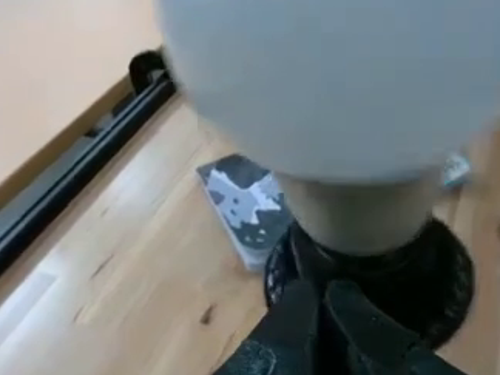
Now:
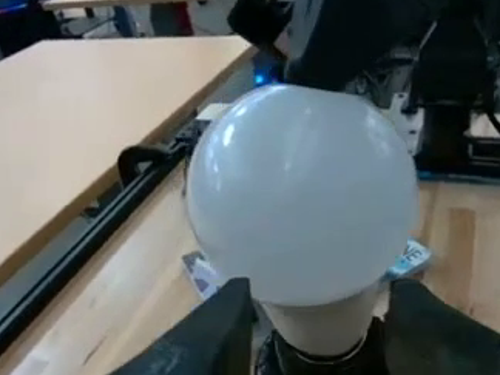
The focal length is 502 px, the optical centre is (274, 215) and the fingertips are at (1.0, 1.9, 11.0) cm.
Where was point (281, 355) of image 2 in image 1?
[299, 253]
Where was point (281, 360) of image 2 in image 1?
[298, 258]
